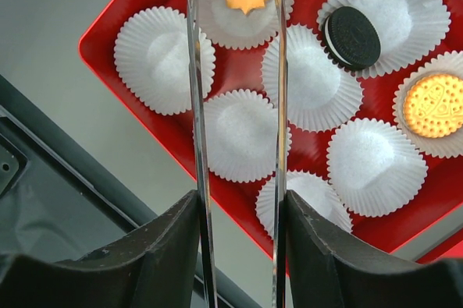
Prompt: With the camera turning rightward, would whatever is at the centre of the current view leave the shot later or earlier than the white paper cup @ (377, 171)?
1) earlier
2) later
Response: 1

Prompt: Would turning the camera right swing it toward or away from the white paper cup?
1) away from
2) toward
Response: 2

